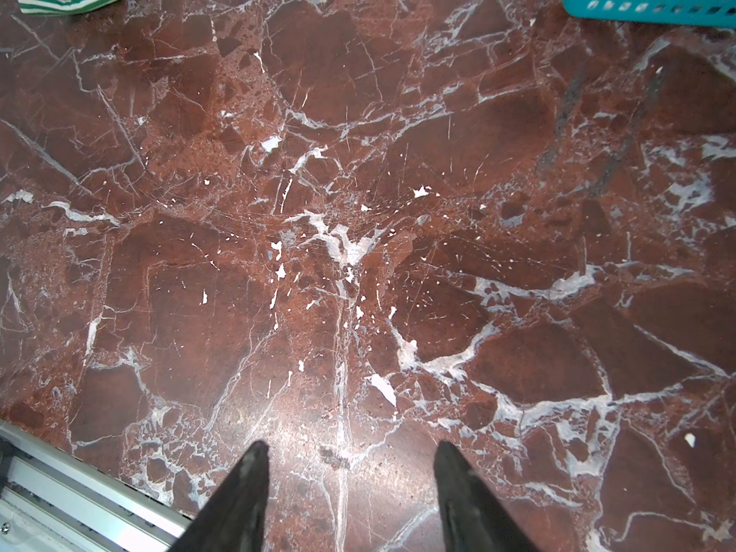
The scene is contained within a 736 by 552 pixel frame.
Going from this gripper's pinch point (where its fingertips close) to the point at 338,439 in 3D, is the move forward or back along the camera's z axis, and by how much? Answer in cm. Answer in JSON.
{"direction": "forward", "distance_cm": 16.0}

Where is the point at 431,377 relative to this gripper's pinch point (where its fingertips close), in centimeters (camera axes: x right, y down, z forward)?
(5.6, 2.5, 15.5)

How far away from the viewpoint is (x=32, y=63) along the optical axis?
15.39 inches

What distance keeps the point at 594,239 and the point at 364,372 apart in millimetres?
200

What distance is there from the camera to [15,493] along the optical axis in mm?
302

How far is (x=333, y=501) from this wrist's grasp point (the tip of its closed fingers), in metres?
0.196

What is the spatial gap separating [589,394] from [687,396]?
0.186 ft

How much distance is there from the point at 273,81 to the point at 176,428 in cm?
33.4

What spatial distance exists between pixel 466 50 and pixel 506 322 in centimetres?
22.5

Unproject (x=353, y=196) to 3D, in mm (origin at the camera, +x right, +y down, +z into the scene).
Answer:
(-14, -68, 283)

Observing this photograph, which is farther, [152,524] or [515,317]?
[152,524]

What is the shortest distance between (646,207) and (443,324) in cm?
16.6

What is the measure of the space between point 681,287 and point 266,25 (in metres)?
0.428

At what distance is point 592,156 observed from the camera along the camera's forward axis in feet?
0.828

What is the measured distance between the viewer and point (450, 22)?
0.290 meters

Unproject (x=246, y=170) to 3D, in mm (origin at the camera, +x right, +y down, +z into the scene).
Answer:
(-124, -99, 306)

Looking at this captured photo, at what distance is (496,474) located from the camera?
0.232m

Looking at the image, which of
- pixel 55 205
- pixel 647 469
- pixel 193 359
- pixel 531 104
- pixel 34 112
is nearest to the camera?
pixel 647 469

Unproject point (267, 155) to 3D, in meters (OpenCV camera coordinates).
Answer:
(-0.102, -0.113, 0.305)

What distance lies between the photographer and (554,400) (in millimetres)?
233

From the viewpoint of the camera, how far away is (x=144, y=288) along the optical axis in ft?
1.013

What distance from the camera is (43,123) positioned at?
0.371 meters

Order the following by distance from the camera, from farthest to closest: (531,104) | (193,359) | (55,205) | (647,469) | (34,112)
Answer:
(34,112)
(55,205)
(193,359)
(531,104)
(647,469)

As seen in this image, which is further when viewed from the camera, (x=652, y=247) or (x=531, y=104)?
(x=531, y=104)

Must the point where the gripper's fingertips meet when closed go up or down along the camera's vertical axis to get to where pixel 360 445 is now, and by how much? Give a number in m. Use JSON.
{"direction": "down", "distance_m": 0.077}

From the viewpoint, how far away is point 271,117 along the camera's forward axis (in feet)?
1.017

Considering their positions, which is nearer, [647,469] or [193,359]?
[647,469]
